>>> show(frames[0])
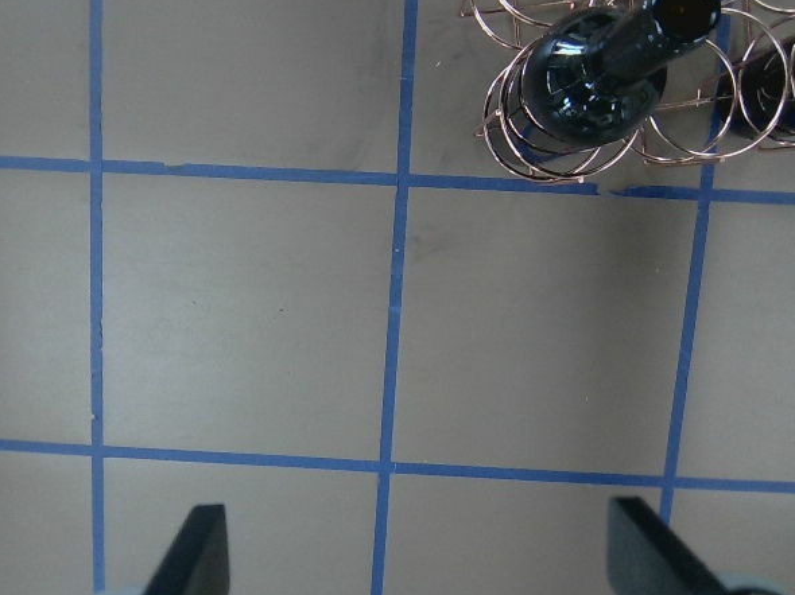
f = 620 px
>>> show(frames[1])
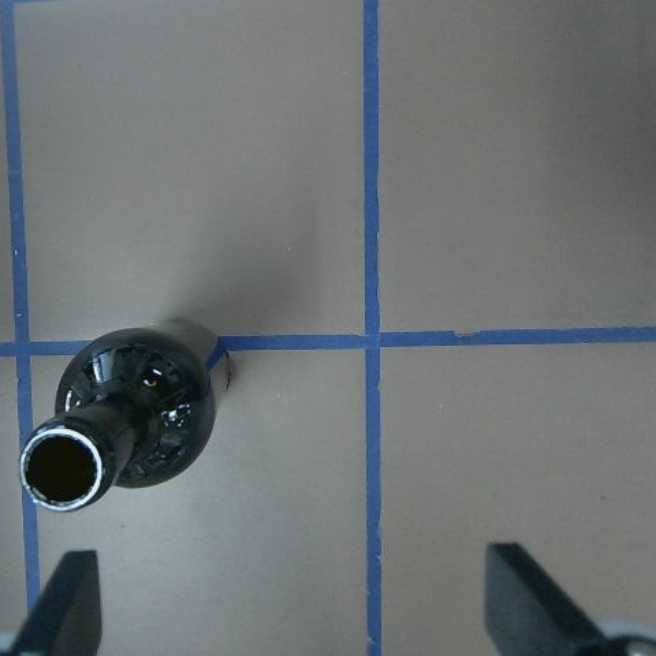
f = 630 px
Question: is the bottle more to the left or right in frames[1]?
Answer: Left.

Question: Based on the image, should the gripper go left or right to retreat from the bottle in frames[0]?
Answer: Left.

